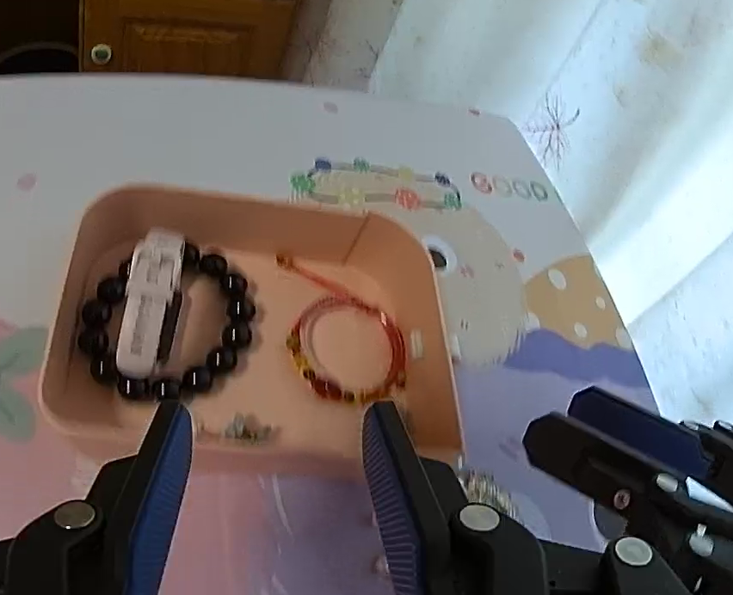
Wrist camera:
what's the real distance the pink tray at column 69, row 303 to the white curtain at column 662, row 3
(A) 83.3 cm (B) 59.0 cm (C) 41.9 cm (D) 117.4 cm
C
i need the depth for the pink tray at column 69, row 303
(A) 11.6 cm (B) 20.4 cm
B
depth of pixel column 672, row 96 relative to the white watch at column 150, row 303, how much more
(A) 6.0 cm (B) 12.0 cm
B
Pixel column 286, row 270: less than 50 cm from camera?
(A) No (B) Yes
B
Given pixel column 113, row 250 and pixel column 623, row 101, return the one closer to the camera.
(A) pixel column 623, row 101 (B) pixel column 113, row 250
B
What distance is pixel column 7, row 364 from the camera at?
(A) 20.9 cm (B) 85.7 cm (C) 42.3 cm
A
